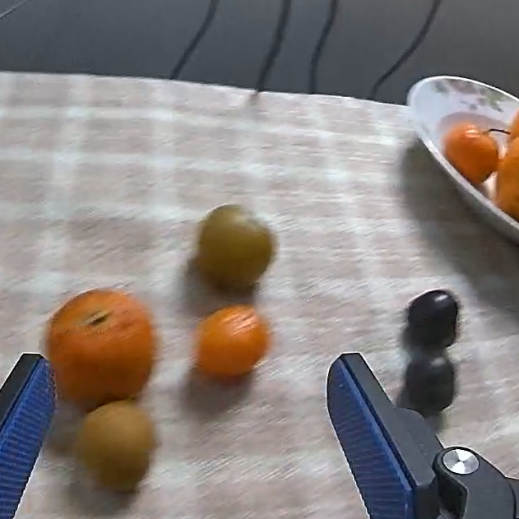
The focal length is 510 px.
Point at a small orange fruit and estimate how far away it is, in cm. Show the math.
Pixel: (235, 335)
Opposite edges: (196, 342), (270, 342)
Size in the image = 270 - 196 = 74 px
Real size ≈ 2.6 cm
Depth = focal length × real size / size in the image = 510 × 2.6 / 74 = 17.9 cm
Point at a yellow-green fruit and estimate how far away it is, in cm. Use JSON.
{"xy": [117, 436], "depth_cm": 13.8}
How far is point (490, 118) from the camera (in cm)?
32.1
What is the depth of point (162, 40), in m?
0.44
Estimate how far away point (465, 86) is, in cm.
32.2
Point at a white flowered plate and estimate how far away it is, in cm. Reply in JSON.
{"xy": [437, 101], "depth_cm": 30.5}
